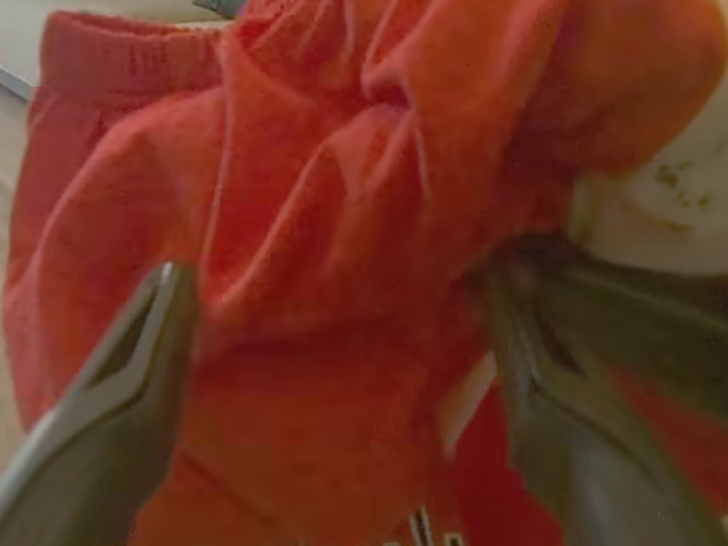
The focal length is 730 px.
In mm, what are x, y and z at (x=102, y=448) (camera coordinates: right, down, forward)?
(-28, 18, 79)

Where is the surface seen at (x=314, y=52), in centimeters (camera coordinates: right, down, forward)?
(-0.8, -3.4, 11.0)

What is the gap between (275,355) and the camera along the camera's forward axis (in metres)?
0.114

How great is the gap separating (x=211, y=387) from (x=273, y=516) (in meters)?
0.029

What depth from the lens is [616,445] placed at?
0.079 m

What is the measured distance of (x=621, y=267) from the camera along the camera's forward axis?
4.11 inches

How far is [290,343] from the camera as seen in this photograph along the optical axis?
4.49 inches

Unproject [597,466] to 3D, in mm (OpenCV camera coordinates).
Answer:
(24, 20, 78)

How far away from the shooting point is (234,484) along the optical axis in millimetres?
124

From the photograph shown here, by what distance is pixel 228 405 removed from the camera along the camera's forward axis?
0.115 meters

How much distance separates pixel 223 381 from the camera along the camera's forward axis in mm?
114

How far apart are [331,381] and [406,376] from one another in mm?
12

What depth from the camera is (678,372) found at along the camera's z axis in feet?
0.362

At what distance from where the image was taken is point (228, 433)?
0.117 meters
